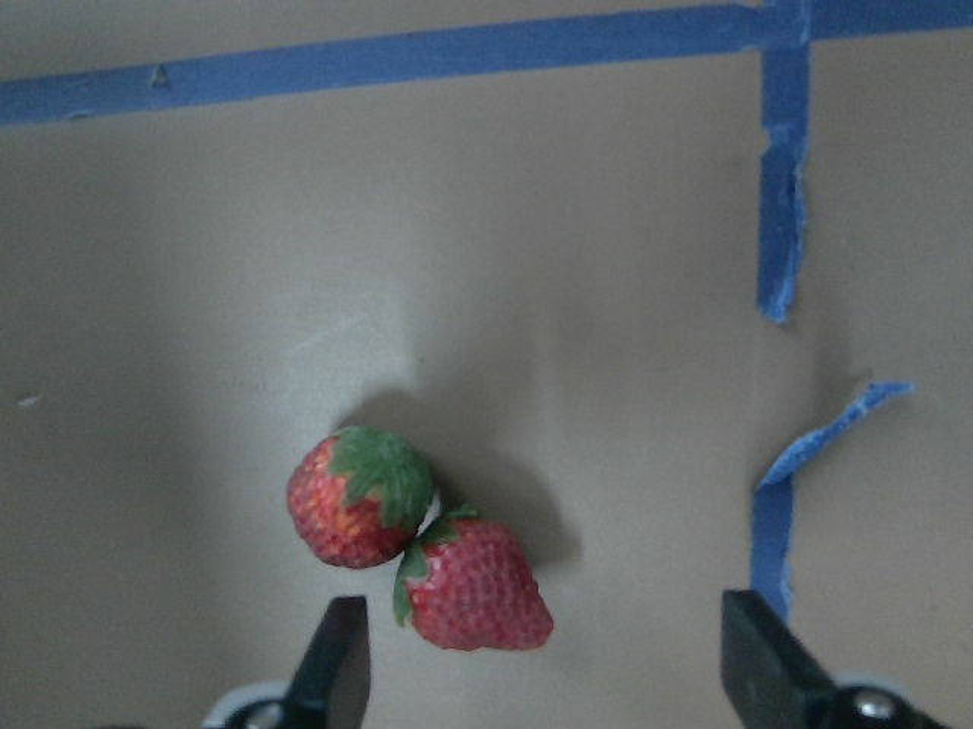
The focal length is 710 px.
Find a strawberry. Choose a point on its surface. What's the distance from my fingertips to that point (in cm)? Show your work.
Where the fingertips would meet: at (542, 620), depth ≈ 16.0 cm
Strawberry: at (359, 492), depth ≈ 15.1 cm
Ahead = object depth − fingertip depth = 15.1 − 16.0 = -0.9 cm
Right of the fingertips ≈ -4.0 cm
Down from the fingertips ≈ -3.1 cm
Straight-line distance = √(ahead² + right² + down²) = √((-0.9)² + (-4.0)² + (-3.1)²) = 5.1 cm
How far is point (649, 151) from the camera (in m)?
0.154
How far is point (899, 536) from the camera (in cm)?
17.1
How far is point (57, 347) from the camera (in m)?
0.178
